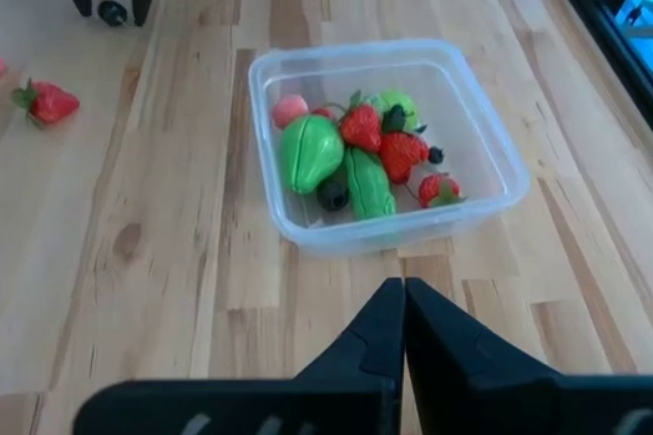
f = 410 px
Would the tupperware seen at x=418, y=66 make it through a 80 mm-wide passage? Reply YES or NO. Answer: NO
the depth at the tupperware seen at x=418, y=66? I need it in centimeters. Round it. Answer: Roughly 35 cm.
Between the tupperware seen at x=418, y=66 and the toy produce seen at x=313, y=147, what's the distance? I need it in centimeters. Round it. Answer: Best guess: 12 cm.
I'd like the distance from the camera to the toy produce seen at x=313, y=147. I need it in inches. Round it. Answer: It's about 12 in away.
